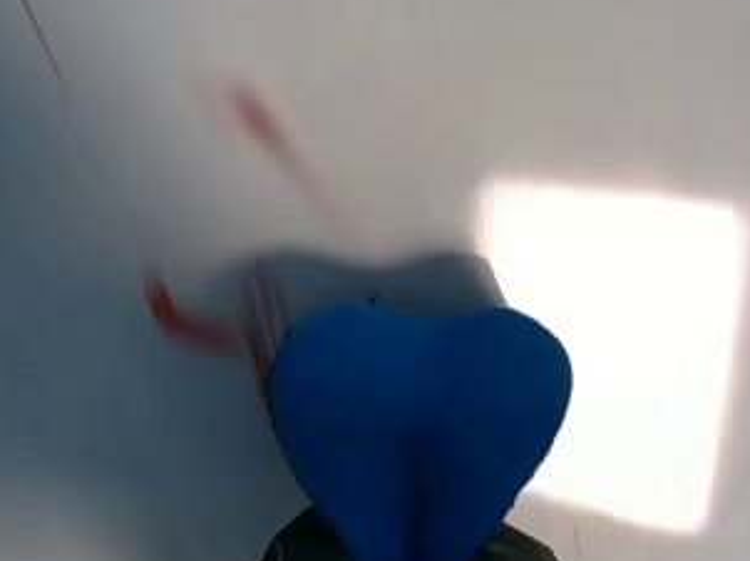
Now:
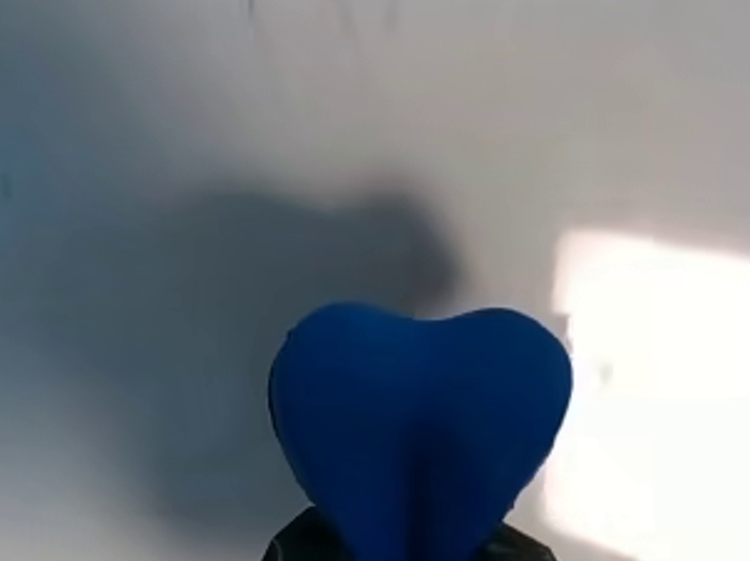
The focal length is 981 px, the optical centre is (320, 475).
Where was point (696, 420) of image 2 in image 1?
hidden
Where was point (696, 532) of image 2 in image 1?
hidden
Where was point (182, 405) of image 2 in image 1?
out of view
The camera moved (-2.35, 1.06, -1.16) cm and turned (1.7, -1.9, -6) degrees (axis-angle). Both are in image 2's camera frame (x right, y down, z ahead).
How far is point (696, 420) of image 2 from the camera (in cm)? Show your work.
In image 1: hidden, so can't triangulate
Depth ≈ 13.8 cm
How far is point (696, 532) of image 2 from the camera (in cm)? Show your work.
In image 1: hidden, so can't triangulate
Depth ≈ 14.7 cm
